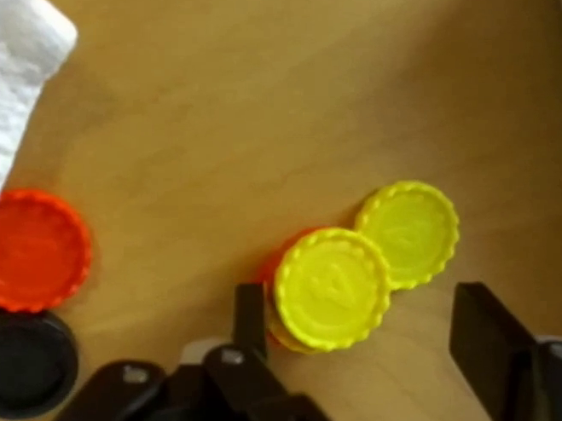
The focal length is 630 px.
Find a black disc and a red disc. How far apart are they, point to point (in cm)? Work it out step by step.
Black disc: at (13, 366), depth ~ 16.5 cm
Red disc: at (28, 266), depth ~ 15.7 cm
Offset in the image plane ~ 2.7 cm
Depth offset = 16.5 - 15.7 = 0.8 cm
Distance = sqrt(offset in the image plane**2 + depth offset**2) = sqrt(2.7**2 + 0.8**2) = 2.8 cm
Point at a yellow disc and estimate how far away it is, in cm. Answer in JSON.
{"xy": [407, 219], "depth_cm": 17.6}
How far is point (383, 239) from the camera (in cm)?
17.7
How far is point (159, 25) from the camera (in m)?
0.149
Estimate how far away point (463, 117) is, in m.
0.174
